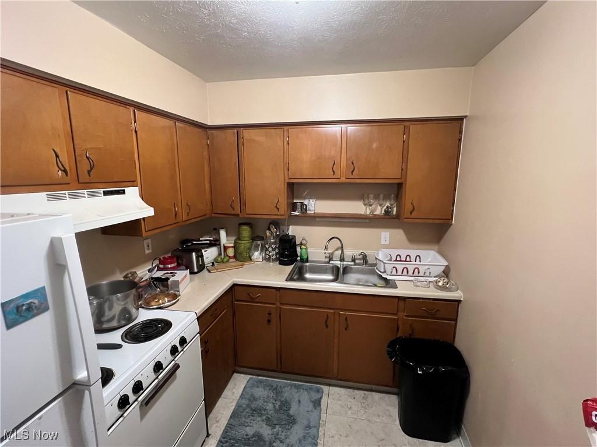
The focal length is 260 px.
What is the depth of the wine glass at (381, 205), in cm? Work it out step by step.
Endpoints: (382, 193), (382, 214)
Real size ≈ 19.3 cm
Size in the image = 214 − 193 = 21 px
Distance from the camera = focal length × real size ÷ size in the image = 260 × 19.3 ÷ 21 = 239.0 cm
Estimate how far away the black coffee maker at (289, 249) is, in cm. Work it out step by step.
Endpoints: (288, 233), (287, 265)
Real size ≈ 29.9 cm
Size in the image = √((288 − 287)² + (265 − 233)²) = 32 px
Distance from the camera = focal length × real size ÷ size in the image = 260 × 29.9 ÷ 32 = 242.9 cm
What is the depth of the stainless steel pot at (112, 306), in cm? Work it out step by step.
Endpoints: (112, 280), (112, 330)
Real size ≈ 27.5 cm
Size in the image = 330 − 280 = 50 px
Distance from the camera = focal length × real size ÷ size in the image = 260 × 27.5 ÷ 50 = 143.0 cm
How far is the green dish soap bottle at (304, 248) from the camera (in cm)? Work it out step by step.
Endpoints: (303, 237), (303, 262)
Real size ≈ 24.3 cm
Size in the image = 262 − 237 = 25 px
Distance from the camera = focal length × real size ÷ size in the image = 260 × 24.3 ÷ 25 = 252.7 cm
